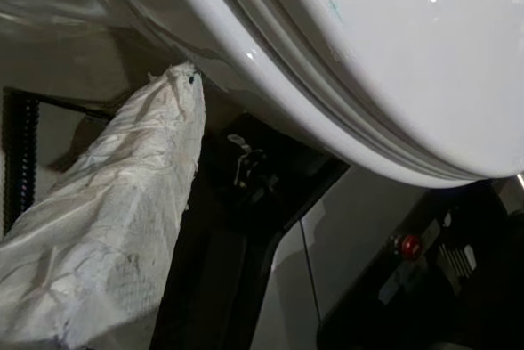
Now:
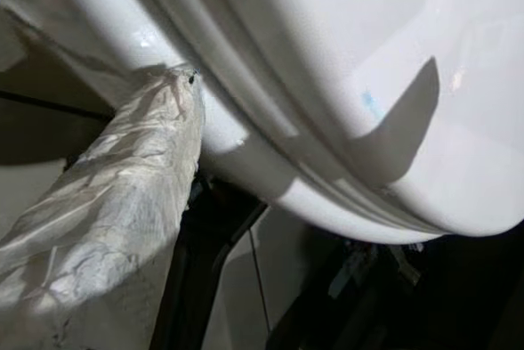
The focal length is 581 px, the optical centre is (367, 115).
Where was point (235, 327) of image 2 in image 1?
[287, 318]
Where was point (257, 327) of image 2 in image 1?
[308, 323]
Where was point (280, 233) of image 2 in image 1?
[331, 236]
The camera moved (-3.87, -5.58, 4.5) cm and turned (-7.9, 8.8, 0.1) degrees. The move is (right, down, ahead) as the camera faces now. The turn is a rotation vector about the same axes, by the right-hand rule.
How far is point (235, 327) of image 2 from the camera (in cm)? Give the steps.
Same point in image 1: (287, 318)
Lens distortion: small
Without the rotation = (287, 318) rotated by (7.9, -8.8, -0.1) degrees = (198, 237)
Parallax in y = 237 - 327 = -90 px
Pixels from centre = 237 - 115 = 122 px
Depth = (focal length × move down - pixels from centre × move ahead) / parallax = (581 × (-5.58) - 122 × 4.5) / (-90) = (-3241.98 - 549) / (-90) = -3790.98 / (-90) = 42.1 cm
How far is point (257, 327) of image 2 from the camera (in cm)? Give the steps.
Same point in image 1: (308, 323)
Lens distortion: small
Without the rotation = (308, 323) rotated by (7.9, -8.8, -0.1) degrees = (220, 241)
Parallax in y = 241 - 327 = -86 px
Pixels from centre = 241 - 115 = 126 px
Depth = (focal length × move down - pixels from centre × move ahead) / parallax = (581 × (-5.58) - 126 × 4.5) / (-86) = (-3241.98 - 567) / (-86) = -3808.98 / (-86) = 44.3 cm
